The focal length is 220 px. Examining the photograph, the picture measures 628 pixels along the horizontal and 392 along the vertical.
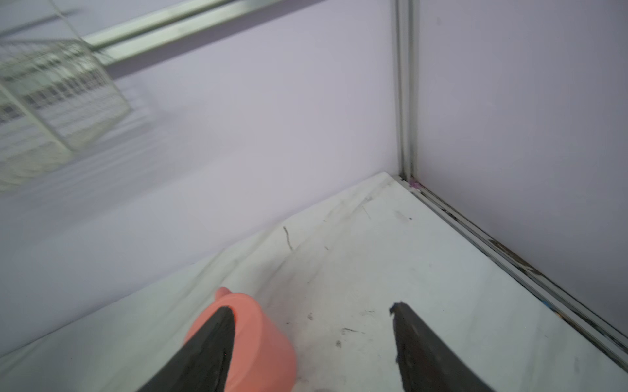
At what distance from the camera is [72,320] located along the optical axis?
466 mm

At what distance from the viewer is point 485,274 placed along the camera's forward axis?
31.6 cm

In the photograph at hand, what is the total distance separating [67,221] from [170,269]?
0.189 meters

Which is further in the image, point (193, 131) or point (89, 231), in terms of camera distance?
point (89, 231)

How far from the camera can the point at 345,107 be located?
43.3 cm

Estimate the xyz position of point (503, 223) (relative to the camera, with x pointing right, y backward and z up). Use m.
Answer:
(0.322, -0.367, -0.053)

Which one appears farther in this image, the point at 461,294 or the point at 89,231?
the point at 89,231

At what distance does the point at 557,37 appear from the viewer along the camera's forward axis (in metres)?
0.223

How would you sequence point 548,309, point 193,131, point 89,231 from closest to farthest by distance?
point 548,309
point 193,131
point 89,231

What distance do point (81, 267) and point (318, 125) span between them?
20.50 inches

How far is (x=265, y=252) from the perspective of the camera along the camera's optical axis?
1.499ft

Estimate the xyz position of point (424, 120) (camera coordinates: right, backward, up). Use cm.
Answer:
(23.0, -44.4, 13.2)

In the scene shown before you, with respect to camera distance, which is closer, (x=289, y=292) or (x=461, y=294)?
(x=461, y=294)

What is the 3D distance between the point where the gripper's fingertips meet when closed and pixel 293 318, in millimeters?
289

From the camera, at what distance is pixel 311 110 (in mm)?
414

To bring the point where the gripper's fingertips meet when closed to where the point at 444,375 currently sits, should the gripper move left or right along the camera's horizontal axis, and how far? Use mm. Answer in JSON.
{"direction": "right", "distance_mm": 37}

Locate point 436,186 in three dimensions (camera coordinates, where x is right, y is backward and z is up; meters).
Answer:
(0.280, -0.490, 0.007)

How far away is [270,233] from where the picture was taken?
49.3 centimetres

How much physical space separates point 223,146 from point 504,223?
0.495m

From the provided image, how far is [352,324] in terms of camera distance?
31.7cm

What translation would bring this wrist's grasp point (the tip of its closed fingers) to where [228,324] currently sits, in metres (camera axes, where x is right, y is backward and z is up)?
(-0.033, 0.005, -0.001)

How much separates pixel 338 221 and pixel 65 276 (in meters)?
0.535

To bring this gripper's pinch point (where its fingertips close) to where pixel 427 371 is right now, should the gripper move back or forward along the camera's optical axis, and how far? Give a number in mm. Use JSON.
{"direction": "back", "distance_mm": 28}

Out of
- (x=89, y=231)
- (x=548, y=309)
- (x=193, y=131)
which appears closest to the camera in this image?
(x=548, y=309)

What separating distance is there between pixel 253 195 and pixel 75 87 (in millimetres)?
289

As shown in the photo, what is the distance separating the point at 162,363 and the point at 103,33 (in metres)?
0.443

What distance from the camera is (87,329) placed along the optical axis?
0.439 meters
